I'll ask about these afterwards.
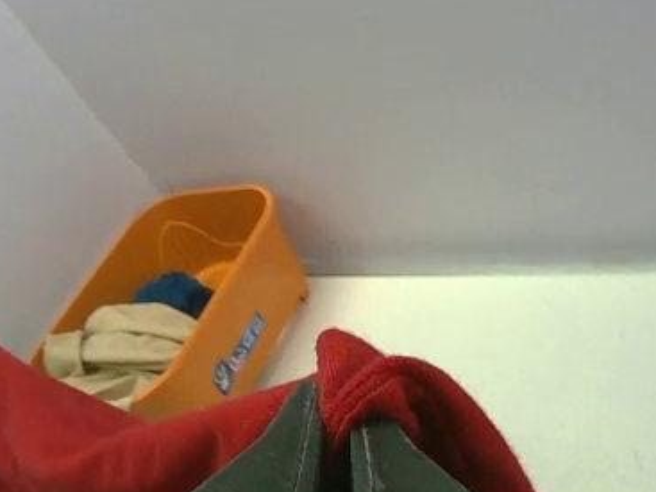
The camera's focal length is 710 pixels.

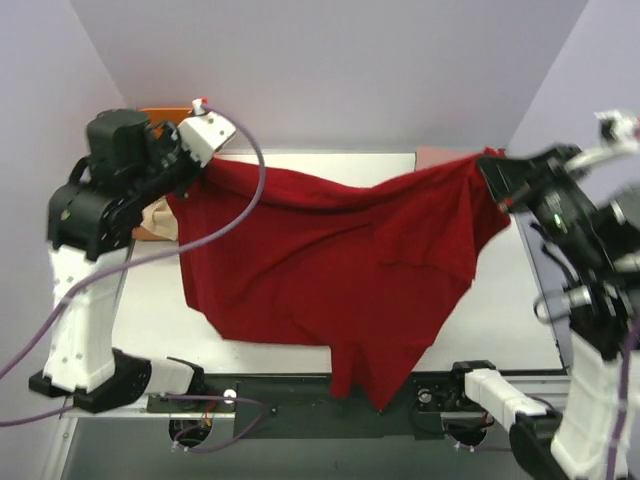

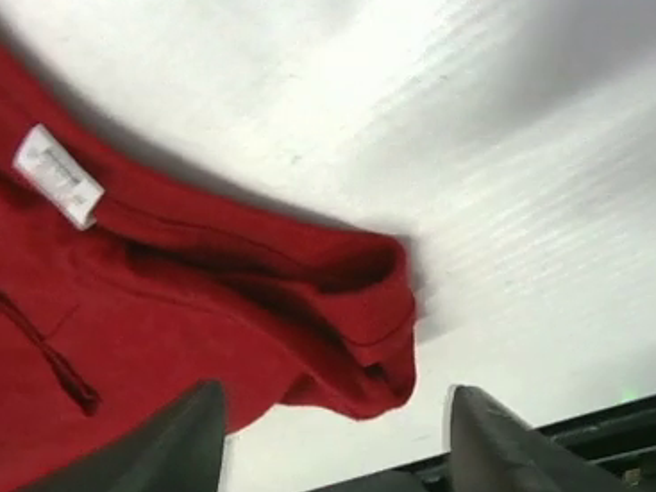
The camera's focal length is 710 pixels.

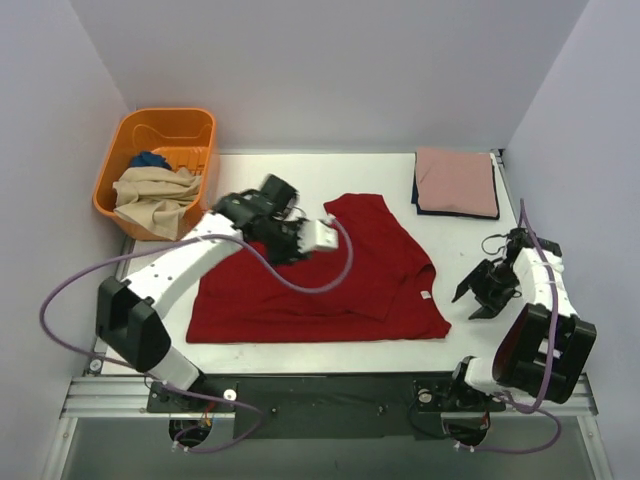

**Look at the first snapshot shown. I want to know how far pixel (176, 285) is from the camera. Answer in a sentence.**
That's 104.7 cm.

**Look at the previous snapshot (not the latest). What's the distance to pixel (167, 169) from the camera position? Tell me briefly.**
Estimated at 19.9 cm.

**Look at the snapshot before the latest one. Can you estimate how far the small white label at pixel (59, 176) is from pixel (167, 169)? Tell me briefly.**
roughly 2.8 cm

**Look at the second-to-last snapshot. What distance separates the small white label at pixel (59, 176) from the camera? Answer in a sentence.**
I'd say 19.0 cm.

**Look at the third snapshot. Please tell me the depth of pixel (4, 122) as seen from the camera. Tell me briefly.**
Depth: 19.0 cm.

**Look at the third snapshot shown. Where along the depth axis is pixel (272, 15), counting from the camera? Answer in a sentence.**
That's 15.8 cm.

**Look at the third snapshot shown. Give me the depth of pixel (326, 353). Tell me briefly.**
21.8 cm or so.

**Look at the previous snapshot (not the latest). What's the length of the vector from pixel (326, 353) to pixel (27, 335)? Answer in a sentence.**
I get 12.2 cm.

